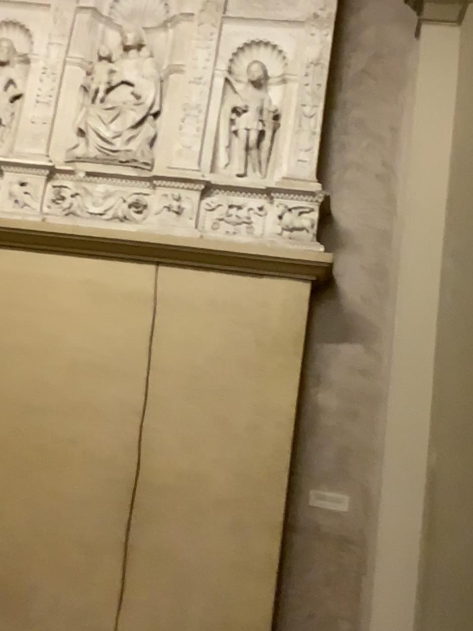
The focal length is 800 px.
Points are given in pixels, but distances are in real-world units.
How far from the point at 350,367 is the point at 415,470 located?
548 millimetres

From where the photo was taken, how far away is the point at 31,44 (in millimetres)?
4104

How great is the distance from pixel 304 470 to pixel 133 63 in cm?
219

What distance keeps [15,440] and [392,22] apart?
2807 mm

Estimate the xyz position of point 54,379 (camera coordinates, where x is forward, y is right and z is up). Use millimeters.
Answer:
(3671, -832, -290)

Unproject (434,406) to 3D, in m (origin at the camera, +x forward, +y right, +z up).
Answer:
(3.44, 0.82, -0.37)

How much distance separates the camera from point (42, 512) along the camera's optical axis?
11.7 ft

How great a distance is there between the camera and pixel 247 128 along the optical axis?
155 inches

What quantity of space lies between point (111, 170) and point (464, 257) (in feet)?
5.59

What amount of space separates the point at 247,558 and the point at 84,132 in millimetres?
2141

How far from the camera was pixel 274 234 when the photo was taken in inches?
147

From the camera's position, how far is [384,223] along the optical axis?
3927 mm

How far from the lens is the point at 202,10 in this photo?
4057 mm

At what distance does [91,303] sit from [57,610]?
132 cm

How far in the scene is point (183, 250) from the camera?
3.70 m

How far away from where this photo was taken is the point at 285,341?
360 centimetres

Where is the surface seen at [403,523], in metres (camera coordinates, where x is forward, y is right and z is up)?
(3.49, 0.70, -0.87)

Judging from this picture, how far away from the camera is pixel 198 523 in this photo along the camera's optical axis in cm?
350
